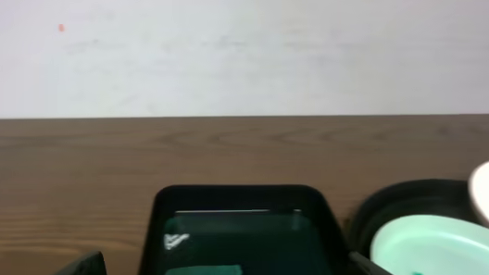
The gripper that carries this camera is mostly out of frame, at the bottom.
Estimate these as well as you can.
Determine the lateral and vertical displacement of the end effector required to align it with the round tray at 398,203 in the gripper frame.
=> Right 22.4 cm, down 14.7 cm.
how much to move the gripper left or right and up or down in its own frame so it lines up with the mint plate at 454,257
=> Right 23.7 cm, down 15.3 cm.
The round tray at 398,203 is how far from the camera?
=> 38.7 cm.
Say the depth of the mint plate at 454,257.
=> 30.8 cm.
